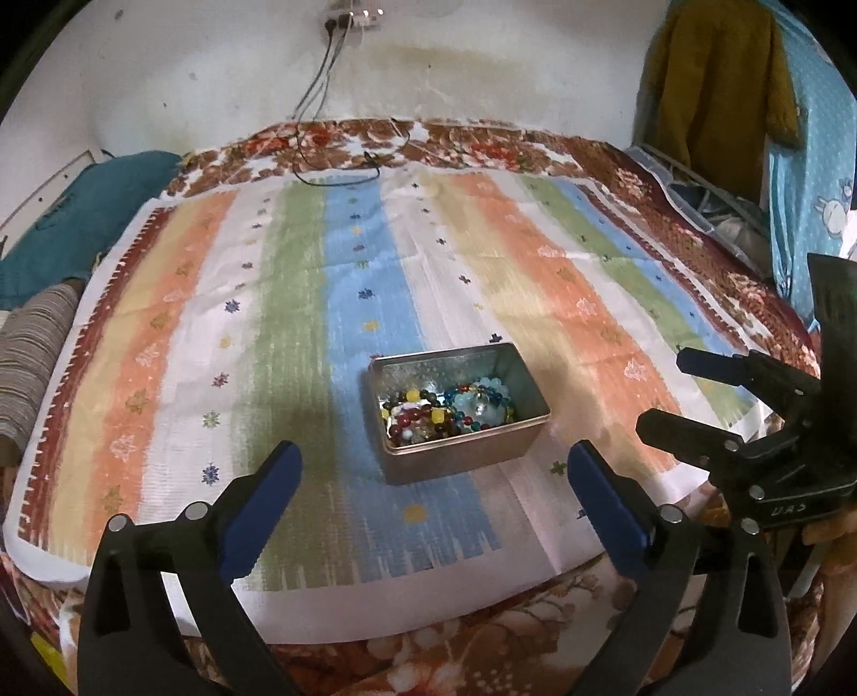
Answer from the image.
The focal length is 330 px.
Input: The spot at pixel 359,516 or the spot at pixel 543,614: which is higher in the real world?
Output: The spot at pixel 543,614.
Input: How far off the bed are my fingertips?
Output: 6.3 inches.
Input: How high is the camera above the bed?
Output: 11.1 inches.
